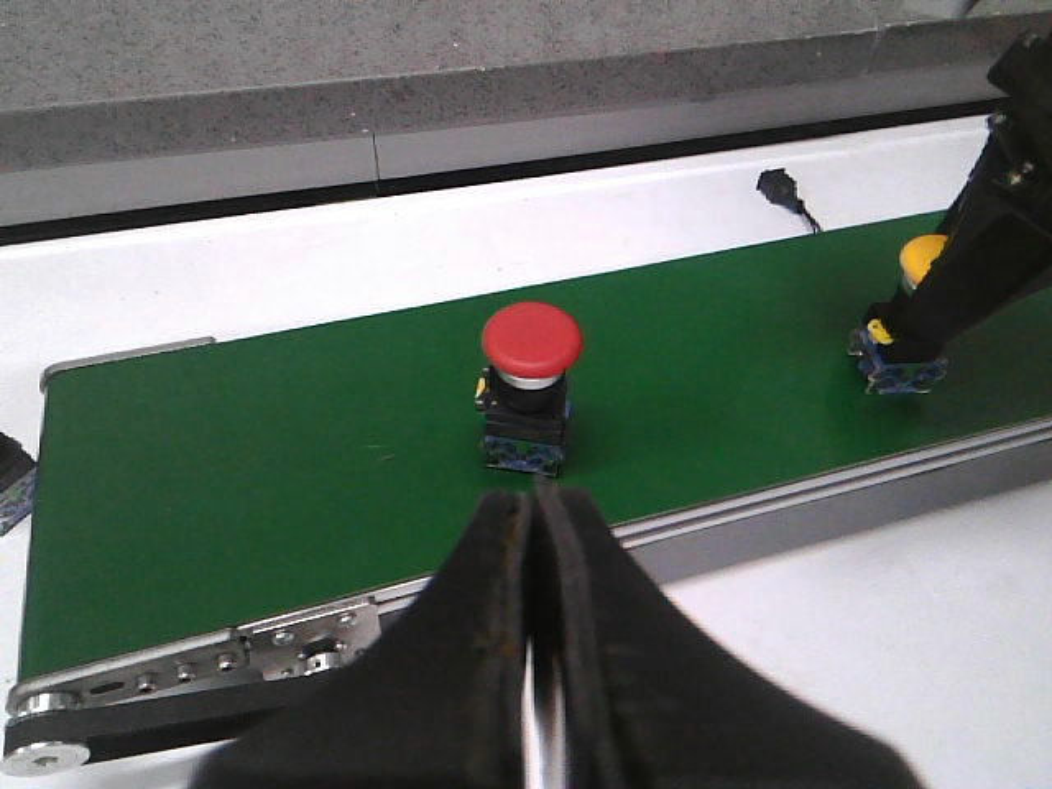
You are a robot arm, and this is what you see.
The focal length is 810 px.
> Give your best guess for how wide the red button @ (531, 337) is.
roughly 3.7 cm
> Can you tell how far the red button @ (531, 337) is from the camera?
I'd say 30.4 cm.
